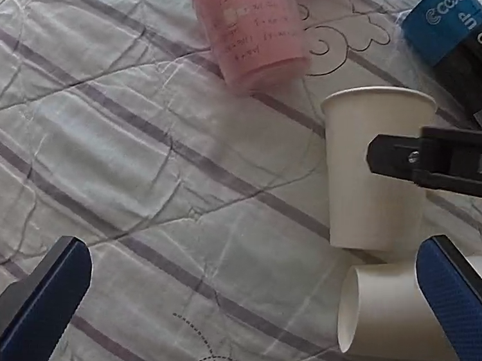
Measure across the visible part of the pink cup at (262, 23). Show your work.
True size ≈ 6.0 cm
Endpoints: (209, 43), (298, 11)
Size in the image = √((298 - 209)² + (43 - 11)²) = 95 px
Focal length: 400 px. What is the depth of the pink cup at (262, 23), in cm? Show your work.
Distance = focal length · true size / size in the image = 400 · 6.0 / 95 = 25.3 cm
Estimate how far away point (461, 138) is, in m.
0.11
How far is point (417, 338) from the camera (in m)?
0.18
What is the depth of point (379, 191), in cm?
20.7
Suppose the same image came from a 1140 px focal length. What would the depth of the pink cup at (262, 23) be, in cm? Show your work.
Distance = focal length · true size / size in the image = 1140 · 6.0 / 95 = 72.0 cm
